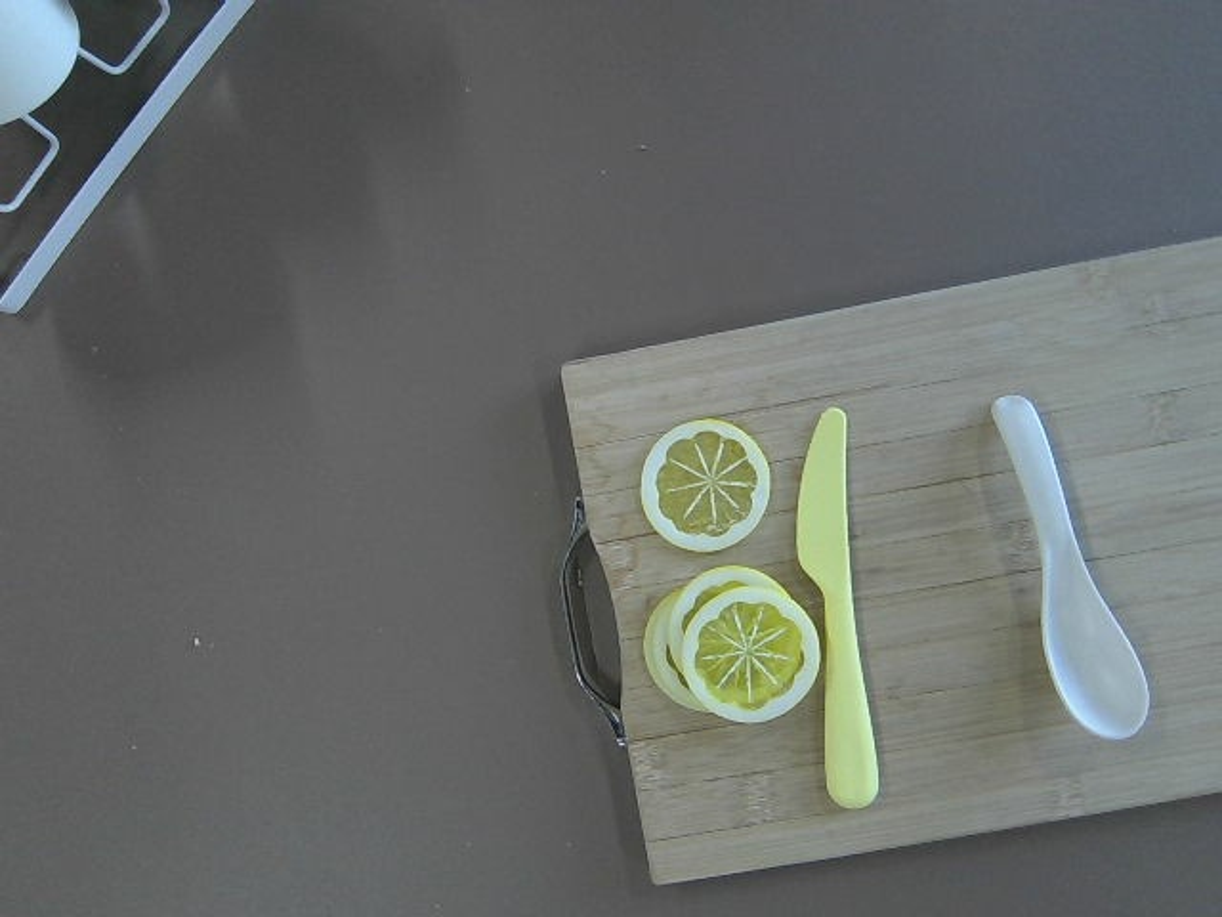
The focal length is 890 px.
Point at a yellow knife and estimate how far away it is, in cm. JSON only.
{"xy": [850, 763], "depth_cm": 38.4}
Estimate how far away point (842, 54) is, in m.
0.425
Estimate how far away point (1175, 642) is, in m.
0.386
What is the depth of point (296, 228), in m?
0.436
